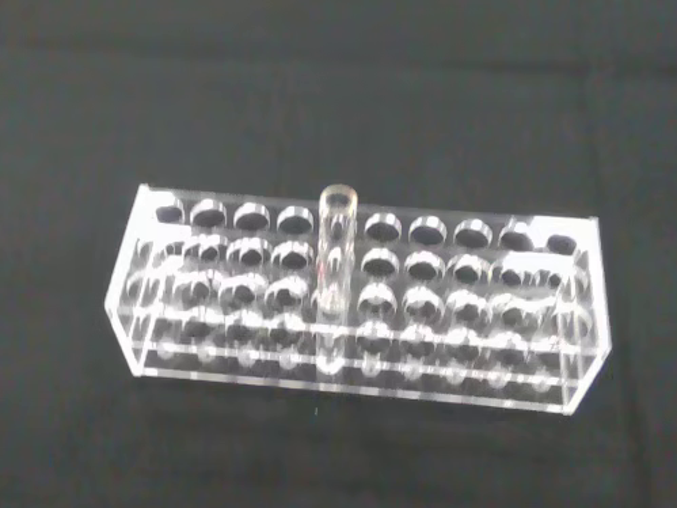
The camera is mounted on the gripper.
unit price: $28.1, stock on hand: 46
What's the spatial distance between the tube seen at (x=335, y=249) and the surface at (x=319, y=505)? Reply in plain English.
My estimate is 13.7 centimetres.

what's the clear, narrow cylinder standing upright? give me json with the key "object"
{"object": "test tube"}

Ranking the surface at (x=338, y=2) and the tube seen at (x=335, y=249) by distance from the camera, which comes out farther? Reply in plain English.
It's the surface at (x=338, y=2).

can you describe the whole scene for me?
a clear plastic rack with rows of round holes sits on a dark, cloth-like surface. a single clear test tube stands in one of the back-row holes, and the other holes look empty. bright reflections show up along the rack's edges.

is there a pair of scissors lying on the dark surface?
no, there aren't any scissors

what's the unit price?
$28.1

